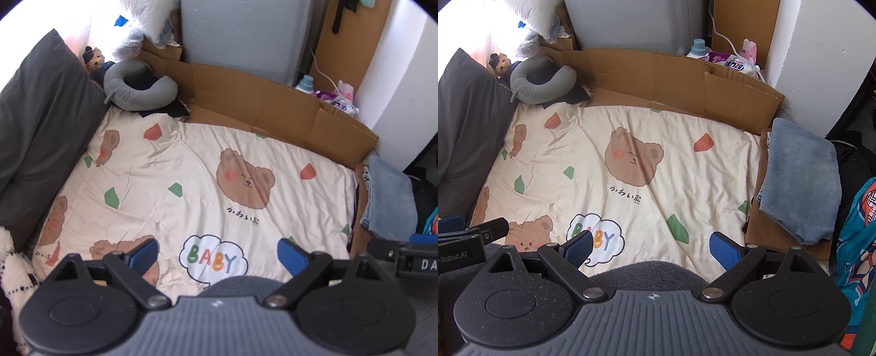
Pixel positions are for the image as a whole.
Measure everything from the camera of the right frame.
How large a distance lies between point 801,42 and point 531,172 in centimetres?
93.2

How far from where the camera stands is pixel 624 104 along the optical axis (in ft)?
2.546

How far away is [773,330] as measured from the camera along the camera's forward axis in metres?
0.038

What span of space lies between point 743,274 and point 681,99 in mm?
717

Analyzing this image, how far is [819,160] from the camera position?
1.383 feet

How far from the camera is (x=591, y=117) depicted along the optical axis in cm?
73.1

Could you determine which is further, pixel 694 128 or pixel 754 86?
pixel 694 128

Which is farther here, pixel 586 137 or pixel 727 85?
pixel 586 137

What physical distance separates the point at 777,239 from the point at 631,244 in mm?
384

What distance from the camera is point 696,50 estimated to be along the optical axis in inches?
22.83

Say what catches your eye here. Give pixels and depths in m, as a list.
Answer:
- folded blue garment (799, 180): 0.408 m

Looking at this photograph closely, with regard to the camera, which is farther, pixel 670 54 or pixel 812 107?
pixel 670 54

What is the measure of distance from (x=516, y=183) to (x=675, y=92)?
67.6 centimetres

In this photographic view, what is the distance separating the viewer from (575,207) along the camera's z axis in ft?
1.926

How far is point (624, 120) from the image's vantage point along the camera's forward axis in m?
0.708

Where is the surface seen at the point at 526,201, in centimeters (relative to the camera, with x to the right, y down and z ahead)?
(-45.3, 5.2, 60.5)

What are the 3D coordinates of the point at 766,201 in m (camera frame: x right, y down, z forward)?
(0.236, 0.032, 0.394)

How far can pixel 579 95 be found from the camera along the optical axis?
2.544 ft
